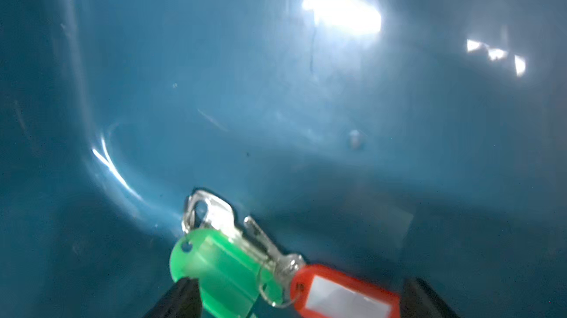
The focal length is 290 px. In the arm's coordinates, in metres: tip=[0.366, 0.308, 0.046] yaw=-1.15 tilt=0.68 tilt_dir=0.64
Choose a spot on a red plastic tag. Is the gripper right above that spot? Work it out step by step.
Red plastic tag: at (348, 306)
Going straight down, the gripper lands at: (307, 284)
Offset right in the image ≈ 0.015 m
Offset up in the image ≈ -0.007 m
Image right, in the arm's axes = (cos(yaw), sin(yaw)) = (cos(-1.15), sin(-1.15)) = (0.408, -0.913)
Image up, in the arm's axes = (-sin(yaw), cos(yaw)) = (0.913, 0.408)
Move = offset right * image right + offset up * image up = 0.015 * (0.408, -0.913) + (-0.007) * (0.913, 0.408) = (0.000, -0.017) m
New position = tip + move = (0.366, 0.308) + (0.000, -0.017) = (0.366, 0.291) m
Length of the move = sqrt(0.000^2 + (-0.017)^2) = 0.017 m
Lined up (within 0.02 m)? 0.017 < 0.02, so yes
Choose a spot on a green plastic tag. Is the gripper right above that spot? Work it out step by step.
Green plastic tag: at (215, 275)
Going straight down, the gripper lands at: (307, 284)
Offset right in the image ≈ -0.032 m
Offset up in the image ≈ 0.004 m
Image right, in the arm's axes = (cos(yaw), sin(yaw)) = (cos(-1.15), sin(-1.15)) = (0.408, -0.913)
Image up, in the arm's axes = (-sin(yaw), cos(yaw)) = (0.913, 0.408)
Move = offset right * image right + offset up * image up = -0.032 * (0.408, -0.913) + 0.004 * (0.913, 0.408) = (-0.009, 0.031) m
New position = tip + move = (0.366, 0.308) + (-0.009, 0.031) = (0.357, 0.339) m
Length of the move = sqrt((-0.009)^2 + 0.031^2) = 0.032 m
Lined up (within 0.02 m)? 0.032 >= 0.02, so no
